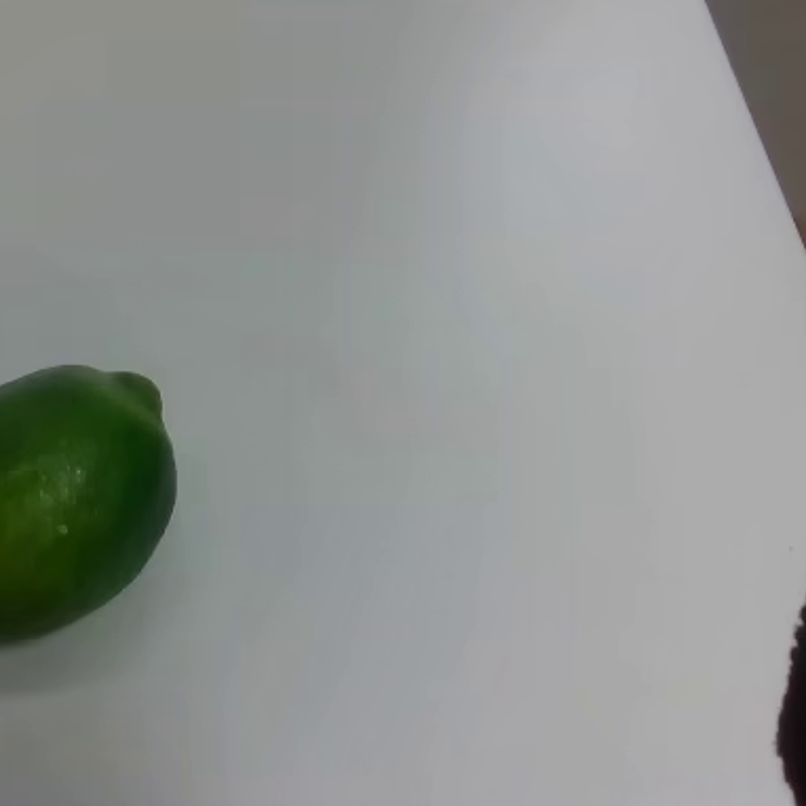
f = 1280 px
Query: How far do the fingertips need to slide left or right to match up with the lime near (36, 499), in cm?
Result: That's 5.1 centimeters left.
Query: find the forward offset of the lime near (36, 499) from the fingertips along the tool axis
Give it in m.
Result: 0.195 meters or so.
